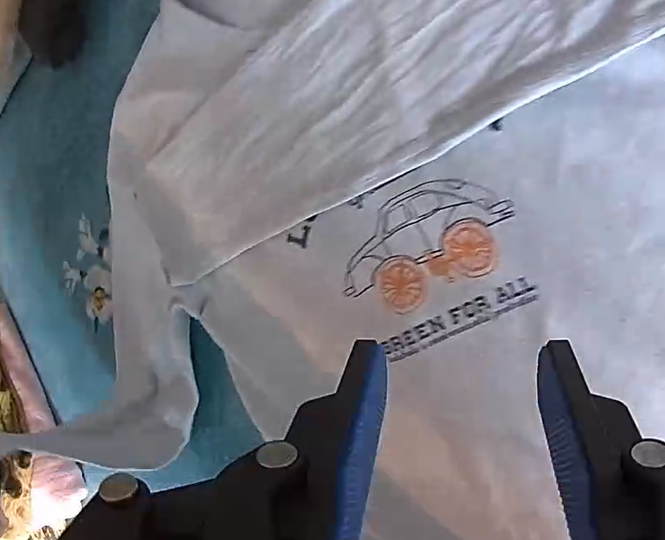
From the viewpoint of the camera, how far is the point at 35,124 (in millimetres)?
423

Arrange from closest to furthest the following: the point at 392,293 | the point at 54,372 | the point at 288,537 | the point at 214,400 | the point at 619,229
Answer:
the point at 288,537, the point at 619,229, the point at 392,293, the point at 214,400, the point at 54,372

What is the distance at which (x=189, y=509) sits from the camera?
3.13 inches

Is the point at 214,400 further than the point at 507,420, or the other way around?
the point at 214,400

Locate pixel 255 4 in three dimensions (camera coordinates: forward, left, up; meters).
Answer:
(0.272, 0.050, 0.145)

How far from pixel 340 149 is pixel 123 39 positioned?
206mm

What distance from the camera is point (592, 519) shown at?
6.6 cm

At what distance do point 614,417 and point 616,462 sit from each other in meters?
0.012

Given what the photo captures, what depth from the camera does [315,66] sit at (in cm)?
25.6

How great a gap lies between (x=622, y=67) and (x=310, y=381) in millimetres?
225

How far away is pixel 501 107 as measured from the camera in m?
0.211

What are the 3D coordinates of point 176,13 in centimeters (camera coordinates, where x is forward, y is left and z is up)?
(30.2, 10.8, 15.7)

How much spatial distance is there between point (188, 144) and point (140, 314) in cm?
12.4

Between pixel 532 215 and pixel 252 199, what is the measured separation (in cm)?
15.1

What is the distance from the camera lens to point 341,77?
250 mm

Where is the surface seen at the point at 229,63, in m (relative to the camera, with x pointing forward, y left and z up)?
(0.287, 0.063, 0.115)

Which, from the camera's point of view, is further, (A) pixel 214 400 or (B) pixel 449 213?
(A) pixel 214 400

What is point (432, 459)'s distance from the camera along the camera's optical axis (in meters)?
0.266

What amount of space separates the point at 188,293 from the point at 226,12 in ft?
0.564

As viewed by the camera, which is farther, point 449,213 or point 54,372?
point 54,372

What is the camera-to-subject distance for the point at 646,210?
19.0cm

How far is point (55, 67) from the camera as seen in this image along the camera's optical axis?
384 mm

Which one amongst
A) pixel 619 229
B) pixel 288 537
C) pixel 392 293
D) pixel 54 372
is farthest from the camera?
pixel 54 372
